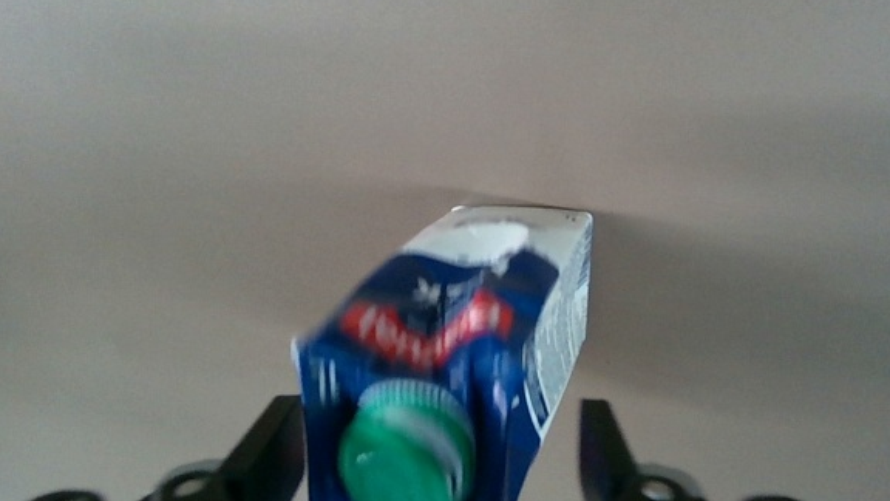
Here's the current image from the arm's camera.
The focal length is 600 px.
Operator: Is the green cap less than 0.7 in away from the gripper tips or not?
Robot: No
